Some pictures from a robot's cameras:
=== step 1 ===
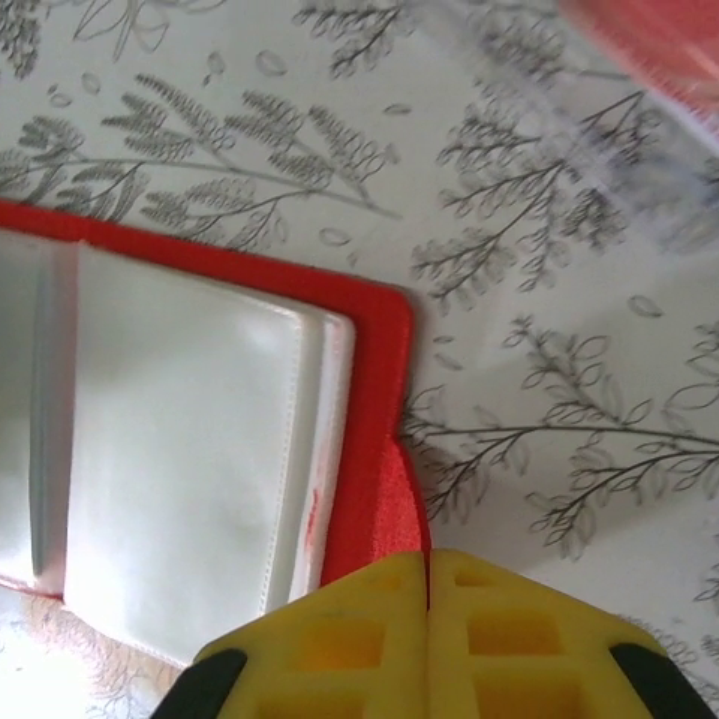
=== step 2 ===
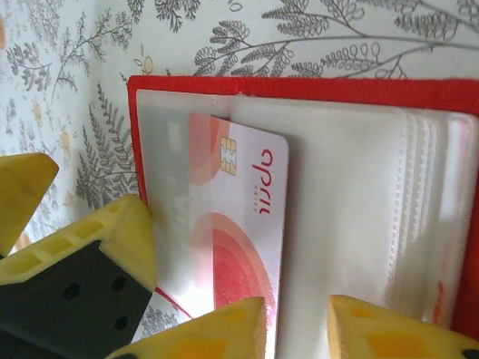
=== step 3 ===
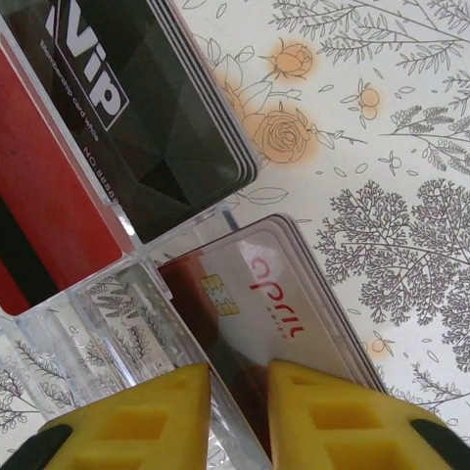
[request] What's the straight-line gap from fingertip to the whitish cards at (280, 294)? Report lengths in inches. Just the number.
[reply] 1.1
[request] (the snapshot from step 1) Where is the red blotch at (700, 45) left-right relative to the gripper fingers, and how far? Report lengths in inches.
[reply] right by 1.7
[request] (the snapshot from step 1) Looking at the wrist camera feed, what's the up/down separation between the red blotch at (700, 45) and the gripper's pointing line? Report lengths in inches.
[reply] up by 3.1
